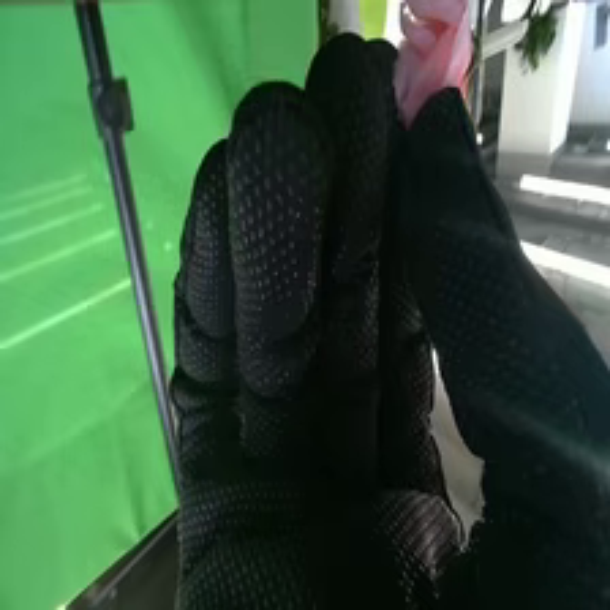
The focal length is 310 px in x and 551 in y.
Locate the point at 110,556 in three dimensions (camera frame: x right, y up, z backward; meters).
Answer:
(-0.730, -0.527, -1.124)

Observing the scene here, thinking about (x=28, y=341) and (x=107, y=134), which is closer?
(x=107, y=134)

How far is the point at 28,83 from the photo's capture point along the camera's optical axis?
2.780ft

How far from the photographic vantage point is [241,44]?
1.173 meters

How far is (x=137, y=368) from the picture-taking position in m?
1.116

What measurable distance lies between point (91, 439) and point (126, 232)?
0.938m

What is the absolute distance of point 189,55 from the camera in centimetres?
107.8

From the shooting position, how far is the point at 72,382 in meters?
0.994

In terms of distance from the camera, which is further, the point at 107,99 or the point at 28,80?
the point at 28,80

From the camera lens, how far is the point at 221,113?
45.97 inches

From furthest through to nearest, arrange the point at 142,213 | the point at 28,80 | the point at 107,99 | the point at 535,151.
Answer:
the point at 535,151 > the point at 142,213 > the point at 28,80 > the point at 107,99

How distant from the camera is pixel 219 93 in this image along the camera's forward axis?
115.4 centimetres

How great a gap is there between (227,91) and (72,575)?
1119 millimetres

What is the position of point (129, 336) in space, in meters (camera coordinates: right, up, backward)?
(-0.634, -0.067, -1.085)

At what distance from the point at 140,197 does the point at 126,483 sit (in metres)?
0.597

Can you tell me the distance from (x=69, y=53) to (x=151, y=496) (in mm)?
895

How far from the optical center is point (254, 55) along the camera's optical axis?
1.209 metres

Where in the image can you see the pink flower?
[437,55]
